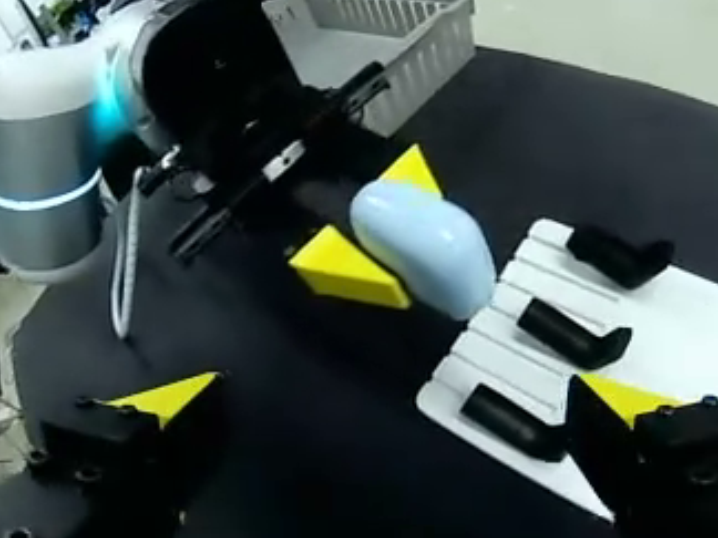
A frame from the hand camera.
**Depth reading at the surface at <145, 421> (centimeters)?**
7.1cm

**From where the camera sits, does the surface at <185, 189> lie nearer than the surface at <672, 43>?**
yes

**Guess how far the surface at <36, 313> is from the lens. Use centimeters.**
52.2cm

